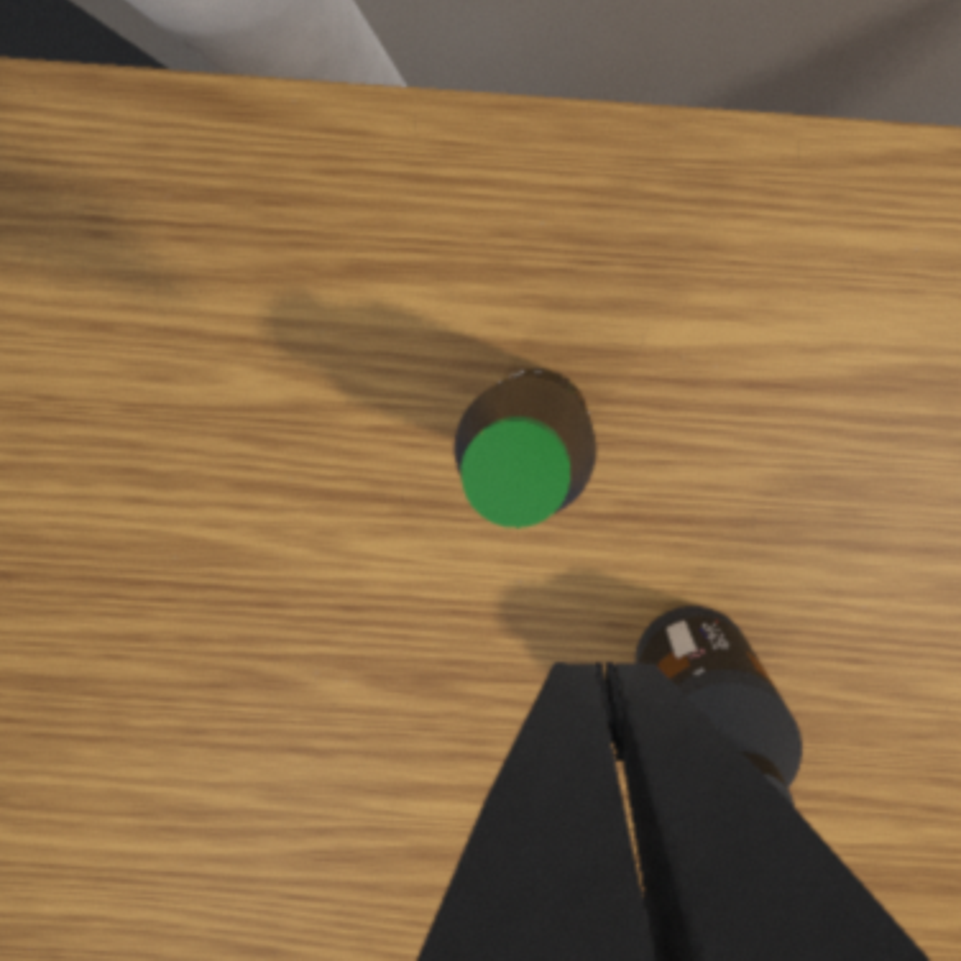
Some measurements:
**Question:** Is the bottle seen at 727,686 left or right of the gripper, and by how much? Answer in m.
**Answer:** right 0.062 meters

**Question:** Looking down the gripper's axis, how far ahead of the tips is the bottle seen at 525,453? Answer in m.
**Answer:** 0.095 meters

**Question:** Does the end effector need a leftward or rightward shift to align with the bottle seen at 525,453?
**Answer:** left

**Question:** Sighting down the gripper, is the surface at 412,504 within 0.05 meters of that line?
**Answer:** no

**Question:** What's the forward offset of the bottle seen at 727,686 from the fingertips along the tool axis? Answer in m.
**Answer:** 0.162 meters

**Question:** What's the forward offset of the surface at 811,451 from the fingertips along the tool axis? Answer in m.
**Answer:** 0.246 meters

**Question:** Looking at the image, is the surface at 811,451 situated on the gripper's left or right?
**Answer:** right

**Question:** What's the approach-axis offset to the surface at 561,264 from the fingertips? Answer in m.
**Answer:** 0.250 meters

